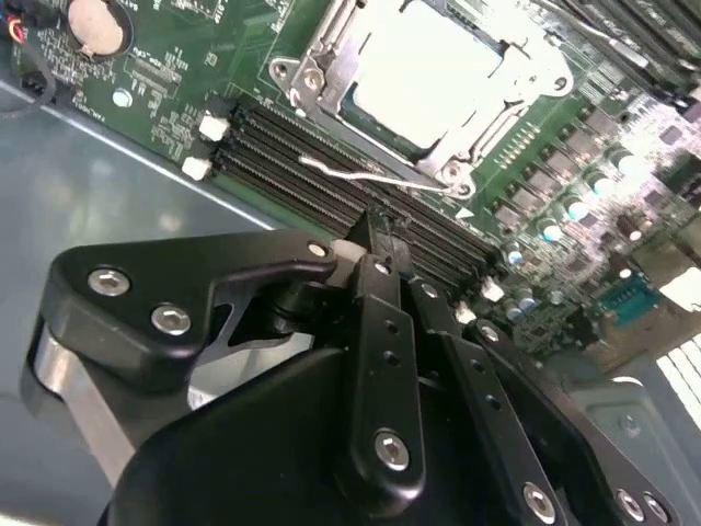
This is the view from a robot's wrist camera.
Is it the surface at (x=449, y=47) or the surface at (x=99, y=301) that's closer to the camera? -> the surface at (x=99, y=301)
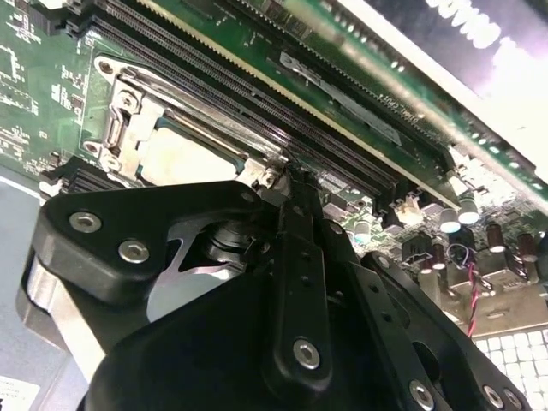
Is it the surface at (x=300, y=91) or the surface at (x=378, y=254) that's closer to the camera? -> the surface at (x=300, y=91)
